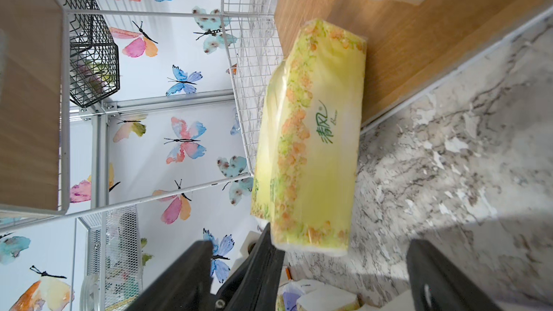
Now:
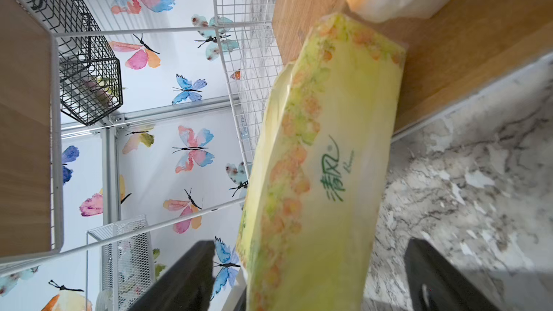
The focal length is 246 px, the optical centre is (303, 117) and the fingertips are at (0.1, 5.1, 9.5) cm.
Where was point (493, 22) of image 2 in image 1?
[469, 6]
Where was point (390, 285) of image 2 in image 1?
[376, 256]
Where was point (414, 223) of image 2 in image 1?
[400, 193]
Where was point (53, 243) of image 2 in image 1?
[60, 205]
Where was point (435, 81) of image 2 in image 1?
[422, 59]
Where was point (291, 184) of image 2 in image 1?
[297, 133]
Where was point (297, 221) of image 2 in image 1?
[303, 157]
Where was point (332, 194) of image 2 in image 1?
[325, 138]
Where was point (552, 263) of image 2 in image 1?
[510, 208]
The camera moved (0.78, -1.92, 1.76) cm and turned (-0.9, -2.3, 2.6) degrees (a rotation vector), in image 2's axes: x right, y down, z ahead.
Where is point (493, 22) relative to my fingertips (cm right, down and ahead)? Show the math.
Same point in image 1: (469, 6)
Lens distortion: small, but non-square pixels can throw off triangulation
Depth by eye: about 8.6 cm
Right of the camera: about 6.7 cm
Down from the camera: about -3.1 cm
From the fingertips = (right, down, depth) - fingertips = (6.7, -3.1, 8.6) - (0.1, 5.1, 9.5) = (6.6, -8.2, -0.9) cm
Would the fingertips close on that exact spot? no
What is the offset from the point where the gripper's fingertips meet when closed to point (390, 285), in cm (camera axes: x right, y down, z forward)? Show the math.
Same point in image 1: (376, 256)
Lens distortion: small
Without the rotation = (376, 256) rotated by (0.9, 2.3, -2.6) degrees = (392, 249)
Disparity in y = 249 - 285 = -36 px
Pixels from centre = 249 - 117 = 132 px
Depth = (focal length * move down - pixels from centre * move ahead) / disparity = (246 * (-1.92) - 132 * 1.76) / (-36) = (-472.32 - 232.32) / (-36) = -704.64 / (-36) = 19.6 cm
Right of the camera: about 6.9 cm
Down from the camera: about 12.5 cm
From the fingertips = (right, down, depth) - fingertips = (6.9, 12.5, 19.6) - (0.1, 5.1, 9.5) = (6.8, 7.4, 10.1) cm
Would the fingertips close on that exact spot? no
